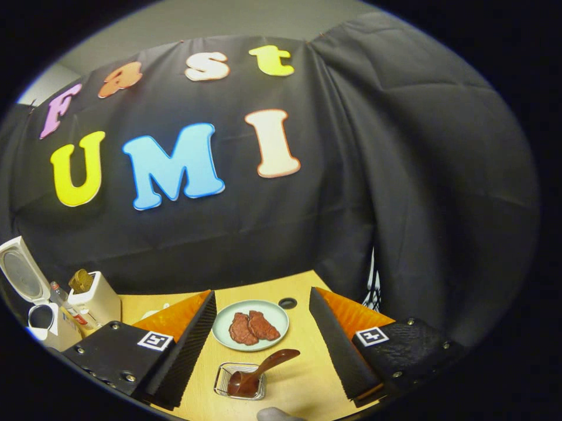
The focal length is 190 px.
whats closer to the camera the spot at (122,307) or the spot at (218,346)
Answer in a sentence. Of the spot at (122,307) and the spot at (218,346), the shallower in depth is the spot at (218,346).
distance from camera to the spot at (276,232) (m)? Roughly is fine. Answer in a sentence. The camera sees the spot at (276,232) at a depth of 0.67 meters.
Give the depth of the spot at (258,171) relative to the camera. Measure in m. Roughly is fine. Answer in a sentence. The depth at the spot at (258,171) is 0.63 meters.
How far off is the spot at (184,178) from whoever took this picture (m)? Roughly is fine. Answer in a sentence. The depth of the spot at (184,178) is 0.57 meters.
How much distance separates the camera from the spot at (373,145) (m)? Roughly is fine. Answer in a sentence. The spot at (373,145) appears at a camera distance of 0.60 meters.
For this image, is the spot at (154,238) less than 0.9 meters away from the camera? yes
